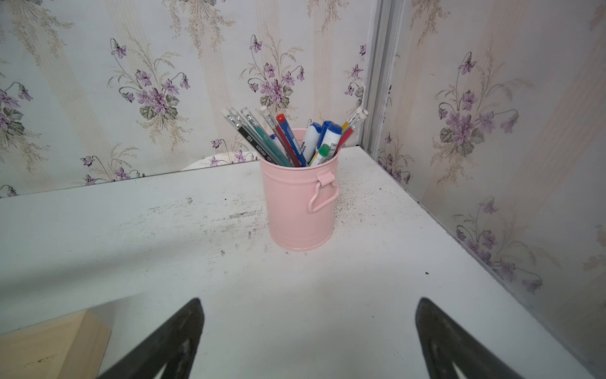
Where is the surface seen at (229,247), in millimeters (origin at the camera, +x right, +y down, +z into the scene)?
(-97, 72, 275)

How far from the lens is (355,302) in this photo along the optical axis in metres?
0.220

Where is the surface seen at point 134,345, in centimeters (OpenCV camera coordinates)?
(-15.4, 13.3, 19.1)

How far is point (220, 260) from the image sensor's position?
0.261 meters

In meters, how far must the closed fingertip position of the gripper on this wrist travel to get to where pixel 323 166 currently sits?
0.136

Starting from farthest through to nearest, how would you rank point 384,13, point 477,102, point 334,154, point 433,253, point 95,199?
point 384,13
point 95,199
point 477,102
point 433,253
point 334,154

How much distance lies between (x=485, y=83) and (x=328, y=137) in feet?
0.799

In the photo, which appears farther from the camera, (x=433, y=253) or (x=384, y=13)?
(x=384, y=13)

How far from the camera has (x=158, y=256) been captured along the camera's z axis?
0.266m

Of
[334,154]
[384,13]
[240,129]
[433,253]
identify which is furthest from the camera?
[384,13]

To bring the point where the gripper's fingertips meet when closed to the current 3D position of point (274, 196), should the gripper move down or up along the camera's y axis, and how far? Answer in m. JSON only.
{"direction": "up", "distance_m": 0.042}

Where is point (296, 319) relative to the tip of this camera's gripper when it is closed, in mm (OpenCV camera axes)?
(-9, 68, 112)

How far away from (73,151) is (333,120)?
1.699 ft

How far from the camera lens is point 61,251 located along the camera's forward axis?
27.4cm

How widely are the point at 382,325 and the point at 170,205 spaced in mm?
337

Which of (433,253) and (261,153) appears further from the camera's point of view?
(433,253)

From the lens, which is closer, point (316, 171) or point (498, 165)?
point (316, 171)

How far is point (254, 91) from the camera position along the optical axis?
429mm

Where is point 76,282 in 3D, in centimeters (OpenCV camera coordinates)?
(-25.9, 10.0, 24.0)

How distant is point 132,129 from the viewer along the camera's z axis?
0.402m

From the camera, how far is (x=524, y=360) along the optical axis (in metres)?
0.180

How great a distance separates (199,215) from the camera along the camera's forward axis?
322 millimetres

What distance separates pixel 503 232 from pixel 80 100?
0.682m

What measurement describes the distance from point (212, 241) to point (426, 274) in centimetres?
26.7

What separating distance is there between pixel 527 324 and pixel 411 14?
444mm

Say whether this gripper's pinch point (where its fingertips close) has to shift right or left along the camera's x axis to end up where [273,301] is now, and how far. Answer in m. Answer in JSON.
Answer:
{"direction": "left", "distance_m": 0.033}

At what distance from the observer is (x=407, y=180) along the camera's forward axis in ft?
1.478
